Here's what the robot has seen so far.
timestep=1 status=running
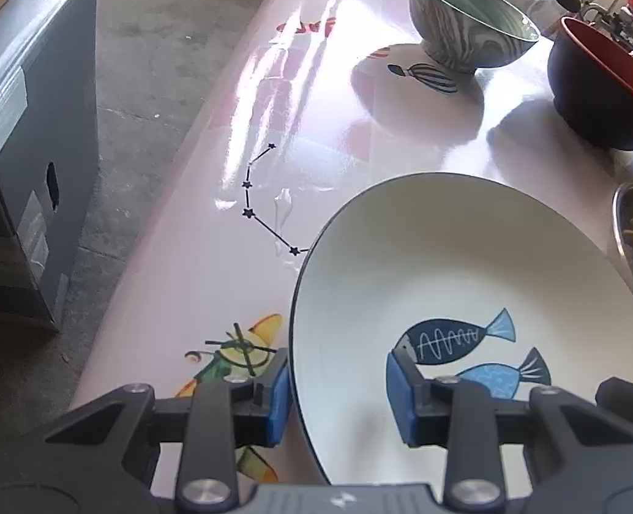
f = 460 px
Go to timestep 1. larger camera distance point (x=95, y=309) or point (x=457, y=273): point (x=95, y=309)
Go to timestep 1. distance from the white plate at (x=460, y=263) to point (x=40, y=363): 60cm
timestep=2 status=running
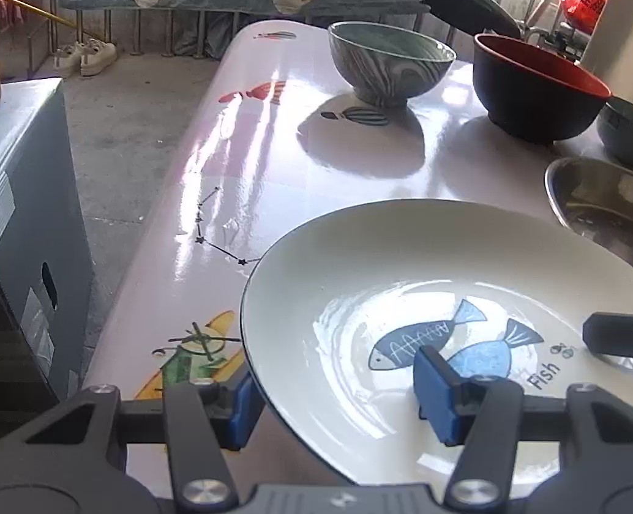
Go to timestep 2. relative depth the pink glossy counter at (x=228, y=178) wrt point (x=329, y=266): 12cm
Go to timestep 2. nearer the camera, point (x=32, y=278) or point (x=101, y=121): point (x=32, y=278)
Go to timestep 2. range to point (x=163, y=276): 22cm
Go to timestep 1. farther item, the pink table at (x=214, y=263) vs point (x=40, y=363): point (x=40, y=363)
